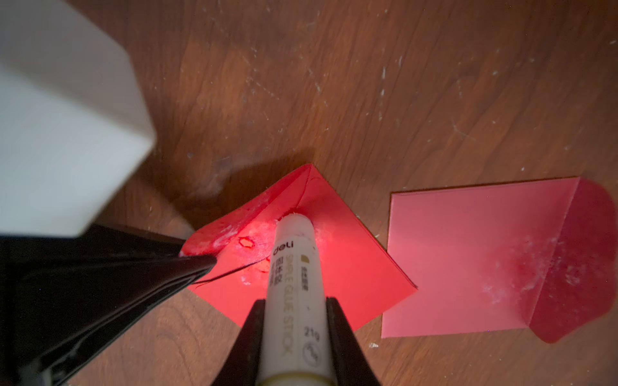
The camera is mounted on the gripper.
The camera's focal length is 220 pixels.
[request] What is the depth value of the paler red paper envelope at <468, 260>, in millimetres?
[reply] About 152 mm.
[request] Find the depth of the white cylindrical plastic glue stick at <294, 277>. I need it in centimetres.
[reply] About 7.8 cm.
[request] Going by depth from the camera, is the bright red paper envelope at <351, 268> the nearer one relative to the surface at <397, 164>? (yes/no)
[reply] No.
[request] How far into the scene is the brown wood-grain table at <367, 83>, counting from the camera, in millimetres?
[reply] About 113 mm.
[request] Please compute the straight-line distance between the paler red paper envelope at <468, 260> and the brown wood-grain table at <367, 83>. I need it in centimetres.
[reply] About 13.4 cm.
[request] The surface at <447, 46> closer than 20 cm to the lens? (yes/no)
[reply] Yes.
